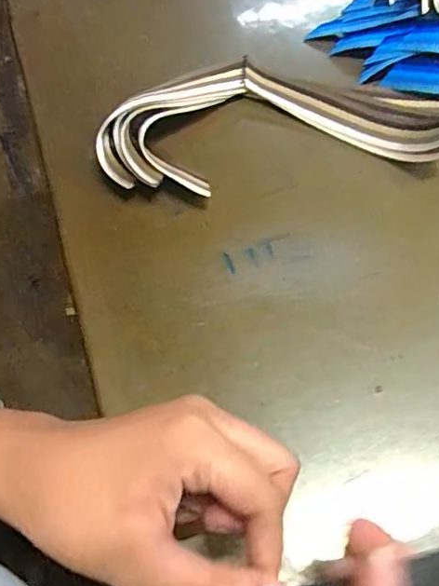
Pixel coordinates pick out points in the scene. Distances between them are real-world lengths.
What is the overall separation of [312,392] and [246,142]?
20.7 centimetres

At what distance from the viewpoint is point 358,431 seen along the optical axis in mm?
303

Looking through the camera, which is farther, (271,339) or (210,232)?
(210,232)

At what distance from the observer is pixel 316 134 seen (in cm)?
40.8

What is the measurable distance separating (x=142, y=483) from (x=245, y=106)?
323mm

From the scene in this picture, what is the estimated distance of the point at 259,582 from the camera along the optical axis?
193 mm

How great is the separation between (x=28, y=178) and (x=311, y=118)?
0.221 m

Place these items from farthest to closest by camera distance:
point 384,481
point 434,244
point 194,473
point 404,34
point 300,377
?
point 404,34 > point 434,244 > point 300,377 > point 384,481 > point 194,473

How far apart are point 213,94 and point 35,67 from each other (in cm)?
28.2

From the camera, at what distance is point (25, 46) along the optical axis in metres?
0.566

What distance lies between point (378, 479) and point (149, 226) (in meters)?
0.218

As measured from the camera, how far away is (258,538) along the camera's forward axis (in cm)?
20.2

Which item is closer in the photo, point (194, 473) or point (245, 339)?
point (194, 473)

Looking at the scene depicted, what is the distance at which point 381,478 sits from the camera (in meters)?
0.290

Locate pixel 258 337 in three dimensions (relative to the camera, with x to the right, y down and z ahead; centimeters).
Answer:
(2.4, 2.7, 33.3)

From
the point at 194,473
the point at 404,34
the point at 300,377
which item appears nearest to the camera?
the point at 194,473

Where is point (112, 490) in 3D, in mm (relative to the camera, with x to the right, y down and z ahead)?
(-39, 71, 203)

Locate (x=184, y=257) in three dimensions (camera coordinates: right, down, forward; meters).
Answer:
(-0.024, -0.025, 0.367)

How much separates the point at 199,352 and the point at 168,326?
2.7cm

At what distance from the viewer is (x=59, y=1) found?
535 millimetres

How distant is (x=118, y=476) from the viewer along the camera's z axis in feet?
0.669

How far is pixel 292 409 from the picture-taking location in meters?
0.312

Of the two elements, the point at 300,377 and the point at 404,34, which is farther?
the point at 404,34
